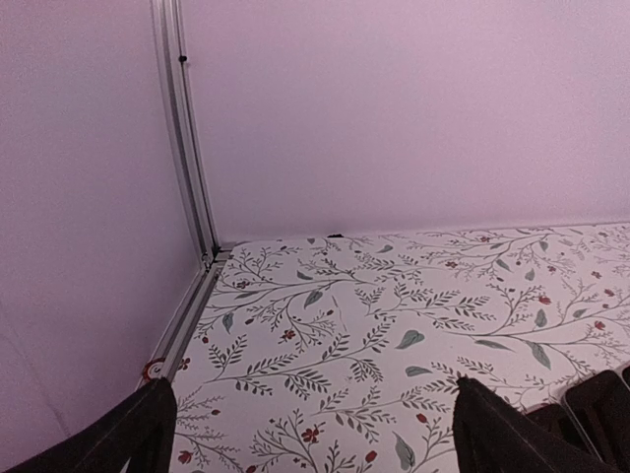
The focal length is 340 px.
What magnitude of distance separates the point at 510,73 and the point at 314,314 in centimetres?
42.2

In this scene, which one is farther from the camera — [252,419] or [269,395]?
[269,395]

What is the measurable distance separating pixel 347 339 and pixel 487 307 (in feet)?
0.512

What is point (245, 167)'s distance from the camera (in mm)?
472

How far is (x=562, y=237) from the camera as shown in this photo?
42.3 cm

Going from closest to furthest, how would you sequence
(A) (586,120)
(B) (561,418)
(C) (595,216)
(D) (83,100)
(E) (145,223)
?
(B) (561,418), (D) (83,100), (E) (145,223), (A) (586,120), (C) (595,216)

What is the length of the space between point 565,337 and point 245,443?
1.028ft

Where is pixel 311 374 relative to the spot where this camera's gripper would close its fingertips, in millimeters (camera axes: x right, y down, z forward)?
(-1, 71, 179)

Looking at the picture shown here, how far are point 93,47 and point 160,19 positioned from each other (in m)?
0.150

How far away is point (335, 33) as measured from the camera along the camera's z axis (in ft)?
1.258

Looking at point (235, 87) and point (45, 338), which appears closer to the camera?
point (45, 338)

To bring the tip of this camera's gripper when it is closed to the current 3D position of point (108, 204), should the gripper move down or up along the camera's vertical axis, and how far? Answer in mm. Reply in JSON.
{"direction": "up", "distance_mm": 80}

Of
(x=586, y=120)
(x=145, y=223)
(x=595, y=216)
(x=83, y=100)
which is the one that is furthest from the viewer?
(x=595, y=216)

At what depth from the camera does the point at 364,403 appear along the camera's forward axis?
24.1 centimetres

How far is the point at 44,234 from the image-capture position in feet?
0.683

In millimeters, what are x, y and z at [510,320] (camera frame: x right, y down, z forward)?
(205, 92, 297)

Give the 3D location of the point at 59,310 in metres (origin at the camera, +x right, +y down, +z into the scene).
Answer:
(-0.207, 0.065, 0.217)

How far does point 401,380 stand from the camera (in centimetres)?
25.6

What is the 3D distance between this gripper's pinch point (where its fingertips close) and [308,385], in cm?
18.5

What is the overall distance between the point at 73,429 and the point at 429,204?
1.690 ft

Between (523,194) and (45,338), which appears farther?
(523,194)

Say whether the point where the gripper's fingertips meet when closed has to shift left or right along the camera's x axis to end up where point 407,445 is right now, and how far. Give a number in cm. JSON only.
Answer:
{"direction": "right", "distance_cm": 6.8}

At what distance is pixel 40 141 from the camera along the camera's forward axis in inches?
7.90

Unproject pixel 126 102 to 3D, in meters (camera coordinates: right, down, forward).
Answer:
(-0.209, -0.145, 0.321)

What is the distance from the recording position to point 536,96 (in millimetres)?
394

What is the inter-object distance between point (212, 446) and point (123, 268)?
0.205 m

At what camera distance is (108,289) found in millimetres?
288
